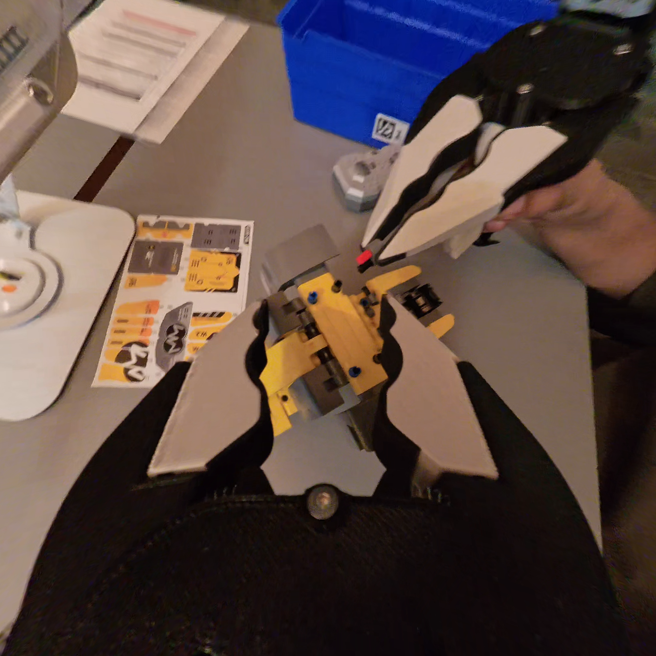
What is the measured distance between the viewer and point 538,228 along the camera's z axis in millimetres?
319

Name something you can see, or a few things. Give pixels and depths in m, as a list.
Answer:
- sticker sheet [174, 298]: 0.283 m
- grey table [230, 160]: 0.348 m
- small model [321, 349]: 0.156 m
- blue bin [355, 71]: 0.296 m

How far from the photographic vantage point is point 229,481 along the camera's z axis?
65mm

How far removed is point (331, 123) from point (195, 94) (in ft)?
0.639

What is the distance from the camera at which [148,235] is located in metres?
0.304

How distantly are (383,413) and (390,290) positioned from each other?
0.118 m

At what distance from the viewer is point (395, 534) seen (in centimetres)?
4.8

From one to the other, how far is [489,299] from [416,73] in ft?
0.812

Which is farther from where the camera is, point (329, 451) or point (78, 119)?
point (78, 119)

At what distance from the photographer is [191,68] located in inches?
15.56

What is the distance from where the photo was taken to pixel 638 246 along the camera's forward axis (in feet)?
0.916

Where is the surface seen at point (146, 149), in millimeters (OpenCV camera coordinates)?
(-226, -222, 342)

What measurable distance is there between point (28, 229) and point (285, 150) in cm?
29.5

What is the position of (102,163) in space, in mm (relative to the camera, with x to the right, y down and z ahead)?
(-270, -197, 329)

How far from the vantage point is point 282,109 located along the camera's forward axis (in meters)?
0.385

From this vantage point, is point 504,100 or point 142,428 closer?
point 142,428

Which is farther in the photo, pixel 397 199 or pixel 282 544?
pixel 397 199

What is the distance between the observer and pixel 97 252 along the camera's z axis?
28.9 cm
